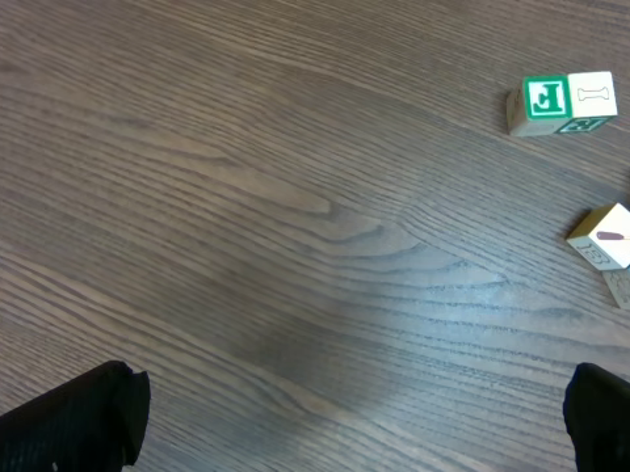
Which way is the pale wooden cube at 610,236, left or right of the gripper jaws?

Right.

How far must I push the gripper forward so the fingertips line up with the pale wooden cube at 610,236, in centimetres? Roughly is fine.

~17 centimetres.

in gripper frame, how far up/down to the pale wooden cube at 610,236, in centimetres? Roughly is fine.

Down by 4 centimetres.

